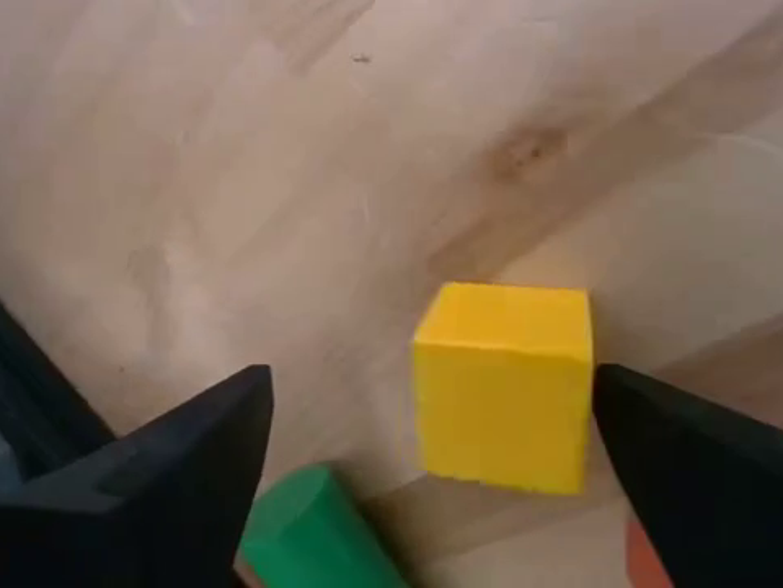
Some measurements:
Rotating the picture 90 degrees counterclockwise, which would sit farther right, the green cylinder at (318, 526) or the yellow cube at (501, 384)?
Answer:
the green cylinder
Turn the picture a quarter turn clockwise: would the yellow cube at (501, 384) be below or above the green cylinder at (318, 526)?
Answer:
below
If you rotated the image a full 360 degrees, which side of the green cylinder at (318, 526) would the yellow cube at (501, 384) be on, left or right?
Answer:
right
